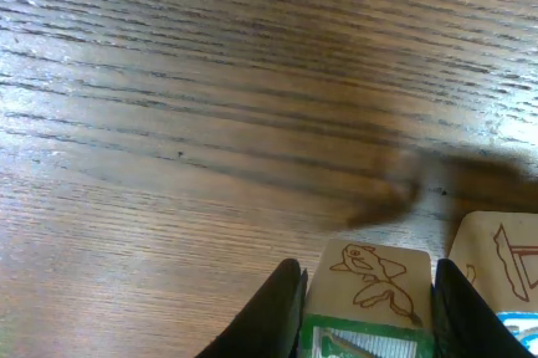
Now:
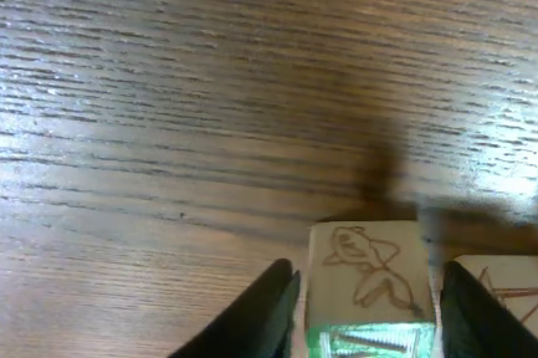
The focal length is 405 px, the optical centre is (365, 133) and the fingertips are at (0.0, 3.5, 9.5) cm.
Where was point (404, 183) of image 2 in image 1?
[422, 127]
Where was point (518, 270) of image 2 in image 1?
[536, 228]
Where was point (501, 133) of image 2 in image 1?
[533, 73]
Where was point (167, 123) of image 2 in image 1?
[163, 46]
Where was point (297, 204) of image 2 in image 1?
[304, 146]
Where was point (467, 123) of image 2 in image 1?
[497, 60]
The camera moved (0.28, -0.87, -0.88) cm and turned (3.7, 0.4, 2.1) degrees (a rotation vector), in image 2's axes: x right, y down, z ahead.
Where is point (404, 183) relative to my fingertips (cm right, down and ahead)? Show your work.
In image 1: (422, 127)
Lens distortion: small
With the camera's turn undone = (422, 127) rotated by (-3.7, -0.4, -2.1) degrees = (419, 151)
Disparity in y = 151 - 183 = -32 px
Pixels from centre = 151 - 133 = 18 px
Depth = (focal length · move down - pixels from centre · move ahead) / disparity = (405 · (-0.87) - 18 · (-0.88)) / (-32) = (-352.35 - (-15.84)) / (-32) = -336.51 / (-32) = 10.5 cm
Right of the camera = (x - centre x) · depth / focal length = (404 - 365) · 10.5 / 405 = 1.0 cm
Down from the camera = (y - centre y) · depth / focal length = (183 - 133) · 10.5 / 405 = 1.3 cm
Offset = (right, down, depth) - fingertips = (1.0, 1.3, 10.5) - (0.0, 3.5, 9.5) = (1.0, -2.2, 1.0) cm
Would the fingertips close on that exact spot? no
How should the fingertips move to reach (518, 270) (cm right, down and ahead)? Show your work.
In image 1: (536, 228)
Lens distortion: small
With the camera's turn undone = (536, 228) rotated by (-3.7, -0.4, -2.1) degrees = (539, 249)
Disparity in x = 539 - 518 = 21 px
Pixels from centre = 539 - 365 = 174 px
Depth = (focal length · move right - pixels from centre · move ahead) / disparity = (405 · 0.28 - 174 · (-0.88)) / 21 = (113.4 - (-153.12)) / 21 = 266.52 / 21 = 12.7 cm
Right of the camera = (x - centre x) · depth / focal length = (518 - 365) · 12.7 / 405 = 4.8 cm
Down from the camera = (y - centre y) · depth / focal length = (270 - 133) · 12.7 / 405 = 4.3 cm
Offset = (right, down, depth) - fingertips = (4.8, 4.3, 12.7) - (0.0, 3.5, 9.5) = (4.8, 0.8, 3.2) cm
Would the fingertips close on that exact spot? no
